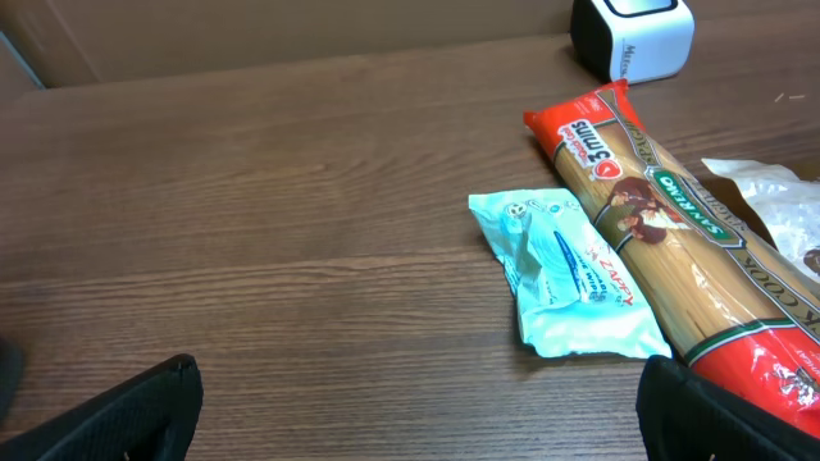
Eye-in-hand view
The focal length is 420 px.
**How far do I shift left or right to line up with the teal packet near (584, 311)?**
Right 3.9 inches.

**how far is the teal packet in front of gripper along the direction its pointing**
4.7 inches.

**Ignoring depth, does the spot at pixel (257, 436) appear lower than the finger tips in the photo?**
Yes.

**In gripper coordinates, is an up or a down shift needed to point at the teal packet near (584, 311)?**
Down.

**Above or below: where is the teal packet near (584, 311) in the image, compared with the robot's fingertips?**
Above.

